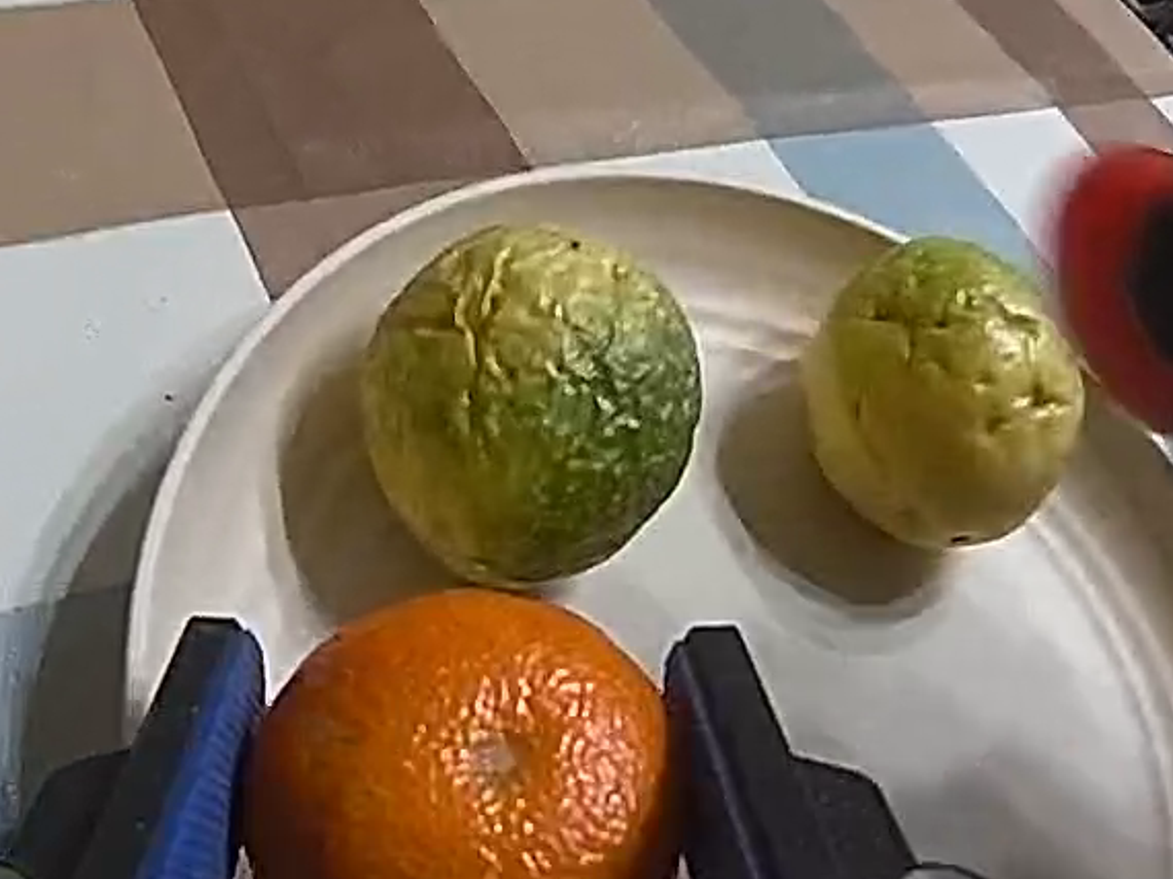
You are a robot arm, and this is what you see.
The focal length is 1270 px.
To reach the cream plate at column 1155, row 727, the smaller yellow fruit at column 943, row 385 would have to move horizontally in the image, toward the right.
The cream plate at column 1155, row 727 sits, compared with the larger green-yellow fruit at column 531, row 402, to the right in the photo.
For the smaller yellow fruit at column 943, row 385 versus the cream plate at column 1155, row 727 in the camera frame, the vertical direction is up.
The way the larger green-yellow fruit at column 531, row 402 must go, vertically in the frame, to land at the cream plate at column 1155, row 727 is down.
